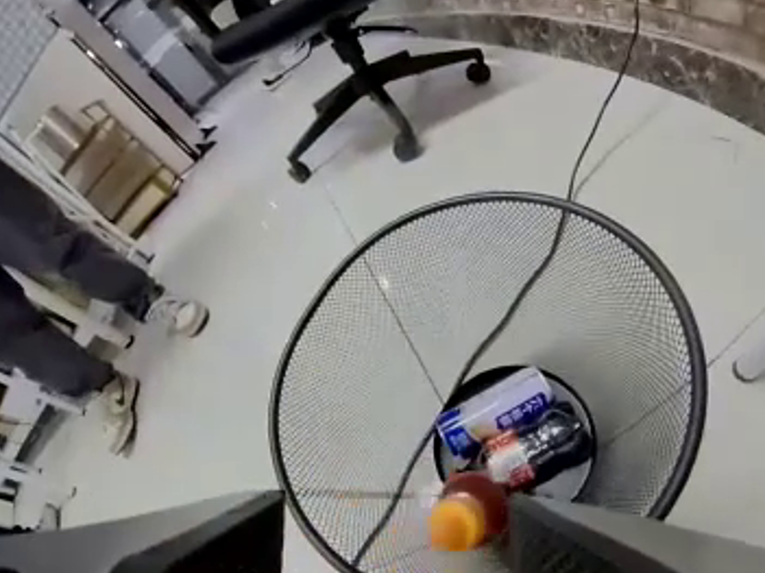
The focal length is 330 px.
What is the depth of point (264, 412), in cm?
57.9
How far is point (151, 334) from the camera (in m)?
0.966
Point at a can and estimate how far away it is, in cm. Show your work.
Location: (515, 399)
Endpoints: (445, 442), (547, 383)
Apparent size = √((547 − 445)² + (442 − 383)²) = 118 px
Physical size ≈ 13.3 cm
Depth = focal length × physical size / apparent size = 330 × 13.3 / 118 = 37.2 cm
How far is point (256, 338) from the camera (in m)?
0.690
